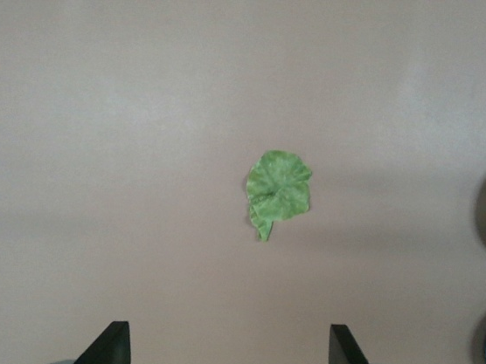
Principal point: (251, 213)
where is the green lettuce relative to the camera? answer as x, y, z in mm, using x forward, y left, z up.
=> (538, -43, 55)
